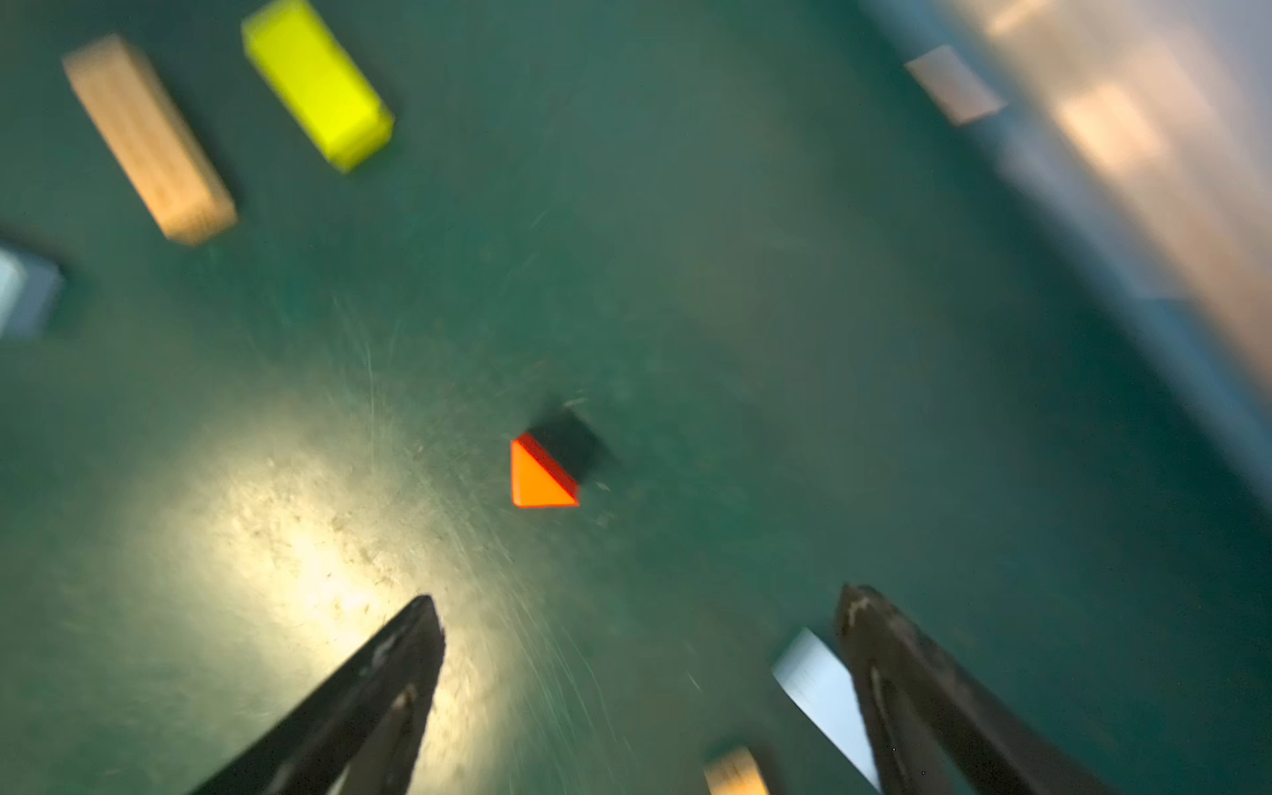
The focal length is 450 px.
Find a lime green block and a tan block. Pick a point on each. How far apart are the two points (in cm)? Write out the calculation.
Lime green block: at (311, 73), depth: about 19.7 cm
Tan block: at (143, 128), depth: about 20.3 cm
Offset in the image plane: about 8.4 cm
Depth offset = 20.3 - 19.7 = 0.6 cm
Distance = sqrt(offset in the image plane^2 + depth offset^2) = sqrt(8.4^2 + 0.6^2) = 8.4 cm
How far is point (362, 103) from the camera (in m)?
0.20
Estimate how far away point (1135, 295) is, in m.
0.25
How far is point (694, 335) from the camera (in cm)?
23.9
